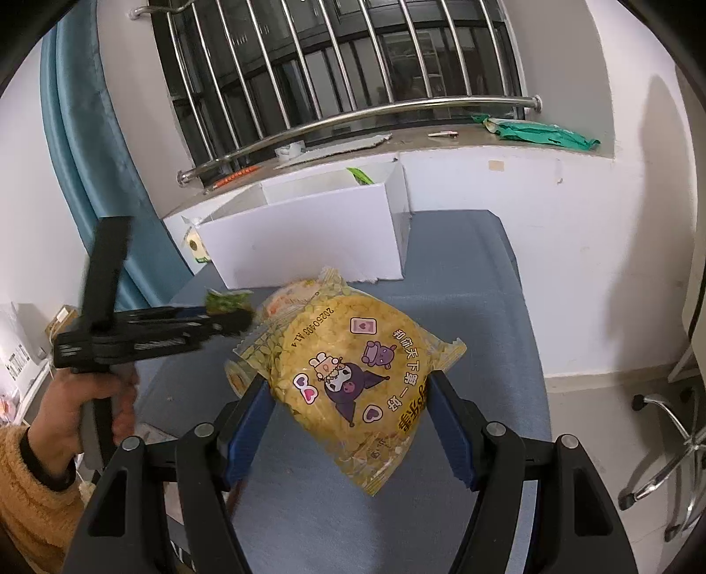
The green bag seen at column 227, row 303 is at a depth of 0.232 m.
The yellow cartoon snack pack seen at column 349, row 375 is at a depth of 0.103 m.
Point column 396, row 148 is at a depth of 0.446 m.
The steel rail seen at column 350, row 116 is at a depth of 0.739 m.
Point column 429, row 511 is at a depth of 0.131 m.
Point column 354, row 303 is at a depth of 0.124 m.
